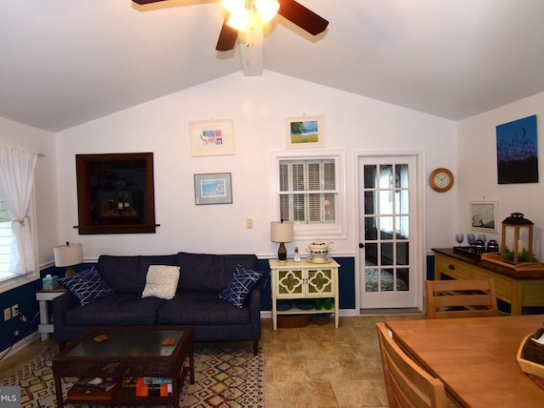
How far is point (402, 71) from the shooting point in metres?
2.69

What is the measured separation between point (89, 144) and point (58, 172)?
0.54m

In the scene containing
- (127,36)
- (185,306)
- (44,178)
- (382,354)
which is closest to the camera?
(382,354)

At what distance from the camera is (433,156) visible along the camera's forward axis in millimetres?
3515

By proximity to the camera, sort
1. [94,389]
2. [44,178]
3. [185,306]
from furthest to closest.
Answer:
[44,178], [185,306], [94,389]

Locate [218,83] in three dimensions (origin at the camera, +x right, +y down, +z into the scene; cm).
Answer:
(-68, -152, 339)

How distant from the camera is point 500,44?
6.77 feet

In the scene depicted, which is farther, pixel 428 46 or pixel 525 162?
pixel 525 162

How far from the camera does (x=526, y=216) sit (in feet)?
8.90

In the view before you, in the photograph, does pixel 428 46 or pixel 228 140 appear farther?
pixel 228 140

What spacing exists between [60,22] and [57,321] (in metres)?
2.57

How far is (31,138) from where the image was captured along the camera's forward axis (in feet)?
9.81

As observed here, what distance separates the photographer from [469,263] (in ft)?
9.12

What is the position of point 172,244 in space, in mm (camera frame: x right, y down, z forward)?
(-1282, 520, 3427)

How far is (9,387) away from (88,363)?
0.88m

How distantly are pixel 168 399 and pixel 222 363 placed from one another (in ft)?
2.30

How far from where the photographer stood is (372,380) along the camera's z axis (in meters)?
2.26

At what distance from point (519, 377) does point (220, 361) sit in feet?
7.06

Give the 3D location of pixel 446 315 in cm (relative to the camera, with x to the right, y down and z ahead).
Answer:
(111, 71, 178)

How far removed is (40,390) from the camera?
6.85 feet

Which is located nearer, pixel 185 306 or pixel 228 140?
pixel 185 306

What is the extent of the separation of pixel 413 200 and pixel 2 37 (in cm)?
424

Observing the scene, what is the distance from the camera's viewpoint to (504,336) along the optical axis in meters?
1.45
